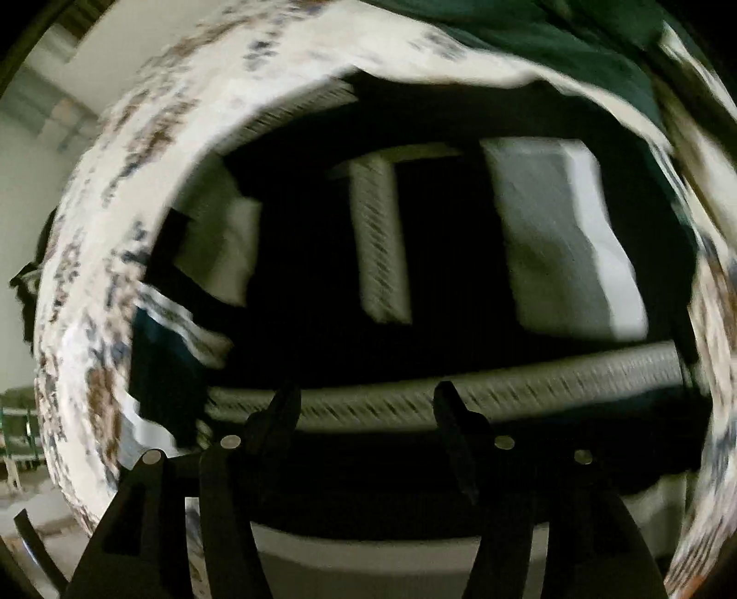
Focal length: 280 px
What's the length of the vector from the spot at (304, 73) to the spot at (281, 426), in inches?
Approx. 11.0 in
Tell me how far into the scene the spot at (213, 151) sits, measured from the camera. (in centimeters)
Approx. 20.7 cm
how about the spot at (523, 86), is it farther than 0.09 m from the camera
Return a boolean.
True
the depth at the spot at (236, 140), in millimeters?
Approx. 208 mm
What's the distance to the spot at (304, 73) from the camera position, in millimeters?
Approx. 197 mm
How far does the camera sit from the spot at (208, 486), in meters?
Approx. 0.050 m
